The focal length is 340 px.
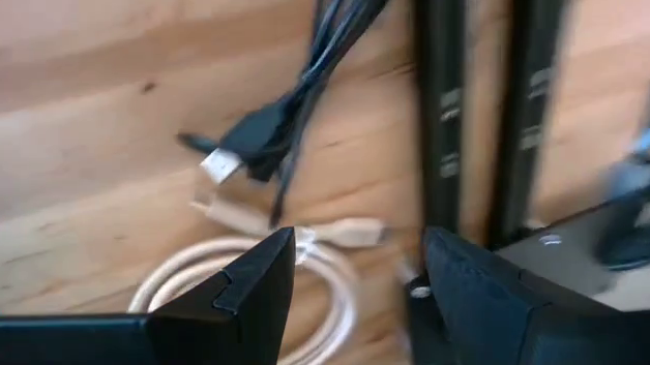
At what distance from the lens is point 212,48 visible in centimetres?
14.4

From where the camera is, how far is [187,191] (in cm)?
17.4

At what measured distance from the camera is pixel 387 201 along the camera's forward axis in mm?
218

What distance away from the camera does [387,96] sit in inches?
7.09

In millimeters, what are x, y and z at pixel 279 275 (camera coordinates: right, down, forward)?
(-11, 23, 83)

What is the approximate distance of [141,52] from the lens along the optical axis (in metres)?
0.137

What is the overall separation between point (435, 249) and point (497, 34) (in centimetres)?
13.2

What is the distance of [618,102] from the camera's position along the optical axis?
22.5 cm

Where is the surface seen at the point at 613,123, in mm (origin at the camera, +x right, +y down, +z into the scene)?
(208, -43, 233)

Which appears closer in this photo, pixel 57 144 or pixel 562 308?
pixel 562 308

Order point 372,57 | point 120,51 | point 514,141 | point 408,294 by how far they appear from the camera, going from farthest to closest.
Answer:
point 408,294
point 514,141
point 372,57
point 120,51

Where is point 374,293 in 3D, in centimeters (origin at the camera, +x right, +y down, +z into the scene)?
(3.9, 8.7, 26.1)

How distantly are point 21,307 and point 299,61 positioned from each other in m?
0.193

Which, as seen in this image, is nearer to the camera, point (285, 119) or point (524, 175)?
point (285, 119)

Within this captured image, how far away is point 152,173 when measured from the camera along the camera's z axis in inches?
6.45

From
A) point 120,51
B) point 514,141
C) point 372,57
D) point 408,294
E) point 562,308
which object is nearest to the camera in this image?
point 562,308

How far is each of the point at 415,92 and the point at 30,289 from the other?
226 mm

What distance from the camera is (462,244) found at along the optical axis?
3.50 inches

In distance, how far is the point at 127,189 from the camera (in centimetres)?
16.4

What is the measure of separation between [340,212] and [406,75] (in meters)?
0.090

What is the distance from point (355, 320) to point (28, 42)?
0.842 feet

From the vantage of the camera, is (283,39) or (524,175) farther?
(524,175)

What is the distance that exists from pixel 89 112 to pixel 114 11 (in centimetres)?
4.3
